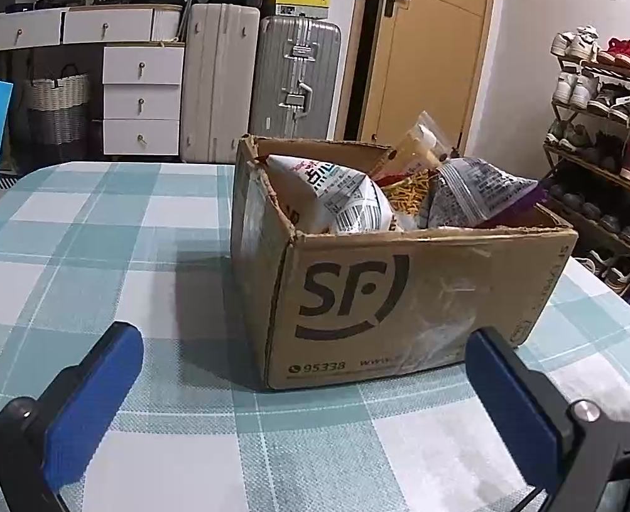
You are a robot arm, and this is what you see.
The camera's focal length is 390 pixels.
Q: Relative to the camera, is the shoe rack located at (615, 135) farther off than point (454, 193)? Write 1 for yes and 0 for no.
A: 1
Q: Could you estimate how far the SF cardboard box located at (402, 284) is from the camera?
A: About 182 mm.
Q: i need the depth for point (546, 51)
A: About 1654 mm.
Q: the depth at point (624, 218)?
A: About 1185 mm.
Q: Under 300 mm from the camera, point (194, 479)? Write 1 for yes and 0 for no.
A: 1
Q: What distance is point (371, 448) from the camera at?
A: About 186 mm.
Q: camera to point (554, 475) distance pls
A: About 58 mm.
